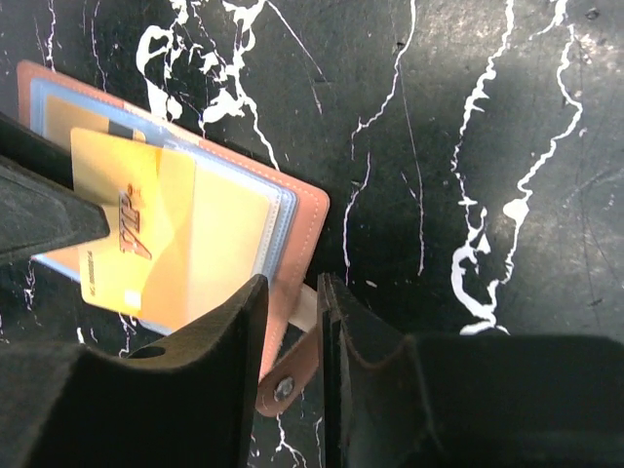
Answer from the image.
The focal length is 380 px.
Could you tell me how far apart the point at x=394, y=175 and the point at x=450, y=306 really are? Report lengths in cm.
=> 5.3 centimetres.
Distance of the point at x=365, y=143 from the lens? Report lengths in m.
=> 0.133 metres.
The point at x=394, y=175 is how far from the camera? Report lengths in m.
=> 0.133 metres.
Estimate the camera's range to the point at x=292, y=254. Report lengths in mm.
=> 155 millimetres.
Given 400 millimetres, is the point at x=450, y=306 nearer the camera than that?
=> Yes.
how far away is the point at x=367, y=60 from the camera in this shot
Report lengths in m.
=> 0.125 metres.
